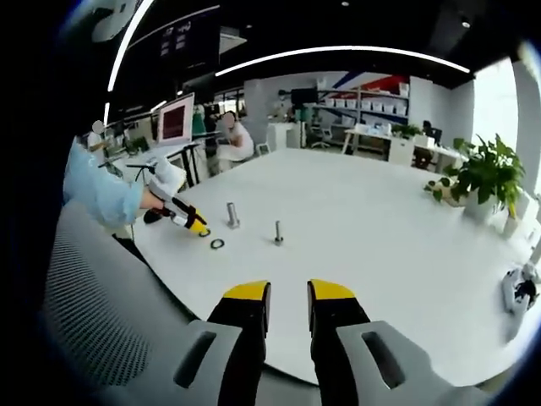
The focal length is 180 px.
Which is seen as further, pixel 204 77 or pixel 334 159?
pixel 204 77

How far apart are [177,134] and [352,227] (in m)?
0.867

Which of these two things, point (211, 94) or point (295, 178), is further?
point (211, 94)

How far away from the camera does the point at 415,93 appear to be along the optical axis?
319.4cm

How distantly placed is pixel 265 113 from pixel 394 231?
20.352 ft

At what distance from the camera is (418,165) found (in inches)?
115.71

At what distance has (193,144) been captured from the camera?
28.15 inches

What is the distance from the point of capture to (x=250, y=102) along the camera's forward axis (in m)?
5.679

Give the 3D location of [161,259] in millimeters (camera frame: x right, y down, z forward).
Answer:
(-288, 137, 340)

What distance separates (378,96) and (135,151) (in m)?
5.992

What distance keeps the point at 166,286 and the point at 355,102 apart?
5597 millimetres

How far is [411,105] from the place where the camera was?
3412 mm

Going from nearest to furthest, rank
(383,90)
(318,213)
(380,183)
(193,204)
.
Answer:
(318,213) < (193,204) < (380,183) < (383,90)

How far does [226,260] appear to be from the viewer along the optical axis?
1.157ft

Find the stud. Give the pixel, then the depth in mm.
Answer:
[232,215], 442 mm

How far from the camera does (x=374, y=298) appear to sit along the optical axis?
9.80 inches

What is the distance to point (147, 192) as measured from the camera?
0.304m

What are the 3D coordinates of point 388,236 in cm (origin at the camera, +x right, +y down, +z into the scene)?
(27.0, 8.8, 39.2)
